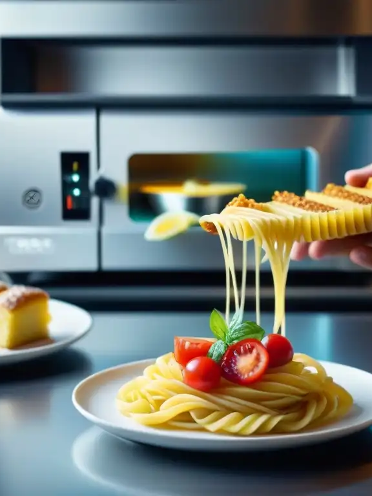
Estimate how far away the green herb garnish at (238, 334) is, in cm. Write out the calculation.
Endpoints: (211, 331), (265, 331)
Real size ≈ 5.8 cm
Size in pixels = 265 − 211 = 54 px
Focal length ≈ 870 px
Depth = focal length × real size ÷ size in pixels = 870 × 5.8 ÷ 54 = 93.4 cm
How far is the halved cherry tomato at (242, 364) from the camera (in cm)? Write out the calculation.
Endpoints: (221, 362), (268, 361)
Real size ≈ 4.9 cm
Size in pixels = √((268 − 221)² + (362 − 361)²) = 47 px
Depth = focal length × real size ÷ size in pixels = 870 × 4.9 ÷ 47 = 90.7 cm
